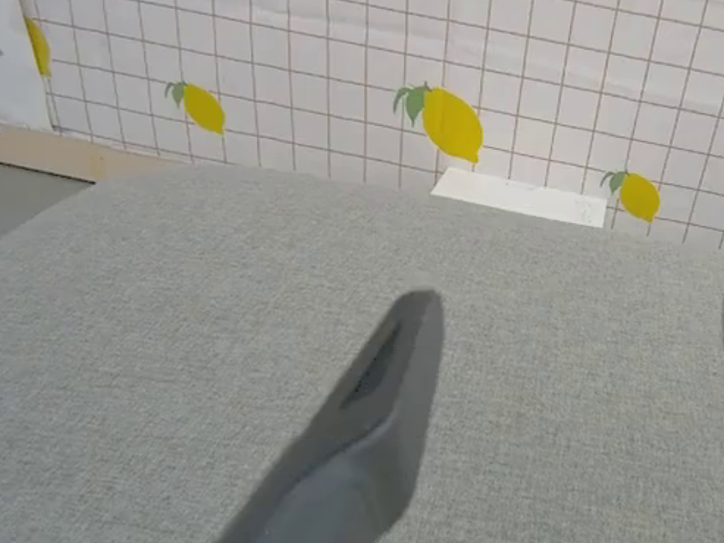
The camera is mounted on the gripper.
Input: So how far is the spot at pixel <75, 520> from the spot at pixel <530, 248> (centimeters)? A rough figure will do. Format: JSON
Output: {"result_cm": 24}
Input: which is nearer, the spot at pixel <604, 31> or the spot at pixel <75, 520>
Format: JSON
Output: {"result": "spot at pixel <75, 520>"}
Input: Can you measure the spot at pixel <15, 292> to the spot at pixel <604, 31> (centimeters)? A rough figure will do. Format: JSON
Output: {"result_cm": 67}
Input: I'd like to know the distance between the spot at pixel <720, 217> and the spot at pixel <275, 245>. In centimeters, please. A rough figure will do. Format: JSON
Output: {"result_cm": 69}
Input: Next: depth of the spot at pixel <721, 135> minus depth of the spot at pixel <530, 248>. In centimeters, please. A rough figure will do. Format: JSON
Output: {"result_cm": 42}
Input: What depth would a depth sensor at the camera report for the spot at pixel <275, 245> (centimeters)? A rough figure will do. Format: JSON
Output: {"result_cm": 39}
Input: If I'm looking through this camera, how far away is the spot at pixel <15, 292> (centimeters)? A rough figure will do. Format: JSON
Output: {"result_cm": 37}
